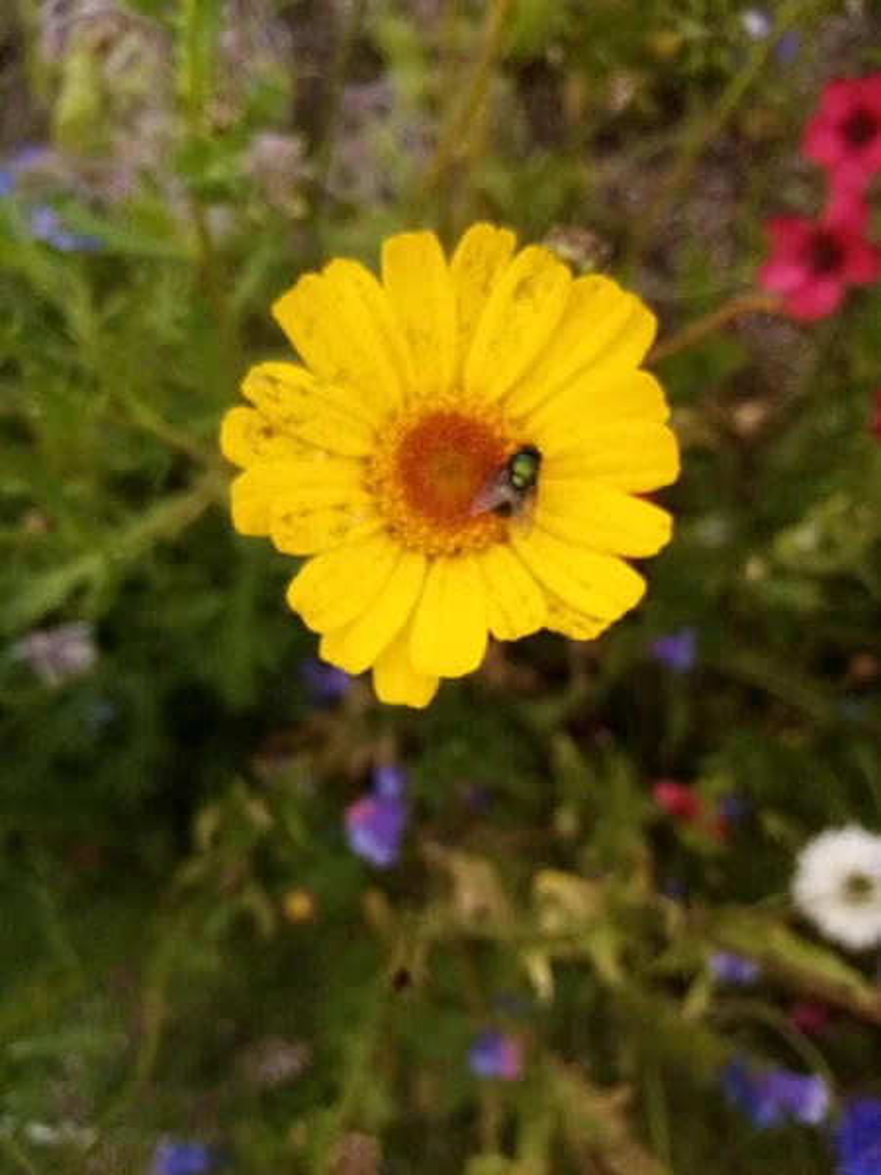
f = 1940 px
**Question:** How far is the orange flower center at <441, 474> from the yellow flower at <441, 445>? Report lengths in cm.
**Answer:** Straight line: 0.4 centimetres.

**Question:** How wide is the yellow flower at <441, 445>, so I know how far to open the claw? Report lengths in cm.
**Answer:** Probably around 5.4 centimetres.

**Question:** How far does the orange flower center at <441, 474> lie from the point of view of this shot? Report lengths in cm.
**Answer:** About 23.7 centimetres from the camera.

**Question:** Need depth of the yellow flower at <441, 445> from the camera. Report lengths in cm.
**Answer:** The camera is 23.6 centimetres from the yellow flower at <441, 445>.

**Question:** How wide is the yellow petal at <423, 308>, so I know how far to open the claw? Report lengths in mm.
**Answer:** About 7 millimetres across.

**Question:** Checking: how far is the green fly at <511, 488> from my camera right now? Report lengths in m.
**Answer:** 0.228 metres from the camera.

